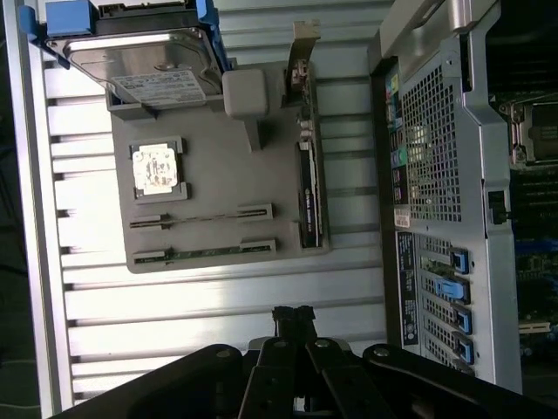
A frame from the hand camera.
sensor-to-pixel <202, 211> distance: 0.359m.
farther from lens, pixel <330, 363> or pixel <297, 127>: Pixel <297, 127>.
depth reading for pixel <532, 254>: 0.353m.
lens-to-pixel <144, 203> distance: 0.356m.
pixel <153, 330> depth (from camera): 0.371m.
